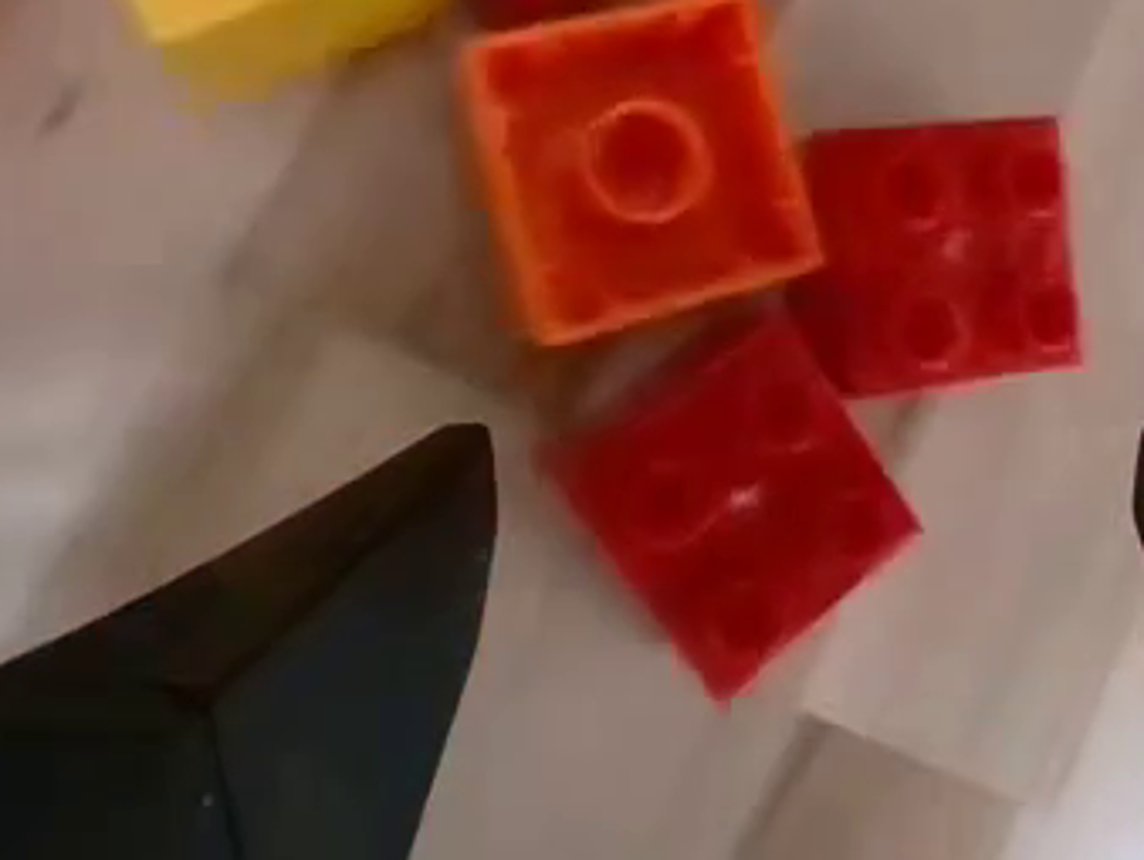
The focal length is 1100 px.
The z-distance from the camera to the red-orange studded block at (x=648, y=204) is 12 cm.
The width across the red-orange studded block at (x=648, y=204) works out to 3 cm.
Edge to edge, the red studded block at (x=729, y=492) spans 3 cm.
